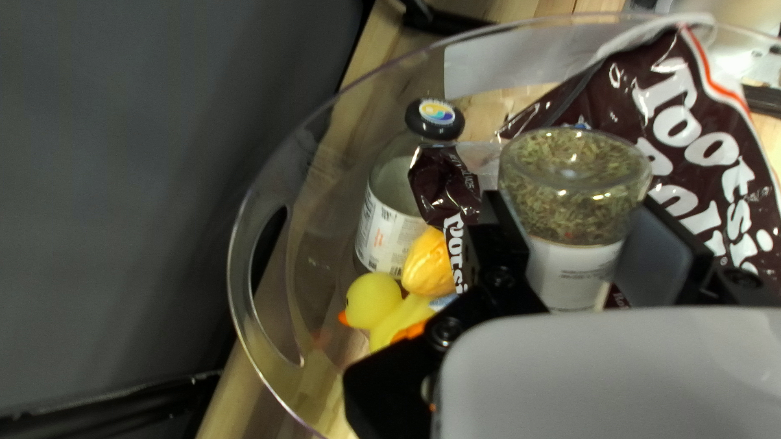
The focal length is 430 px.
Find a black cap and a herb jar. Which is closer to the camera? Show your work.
Black cap: at (432, 116), depth ≈ 29.0 cm
Herb jar: at (573, 170), depth ≈ 13.2 cm
Comparison: 13.2 < 29.0
Closer: herb jar
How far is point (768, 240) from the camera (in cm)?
23.0
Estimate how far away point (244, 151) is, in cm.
41.5
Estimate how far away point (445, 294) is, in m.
0.30
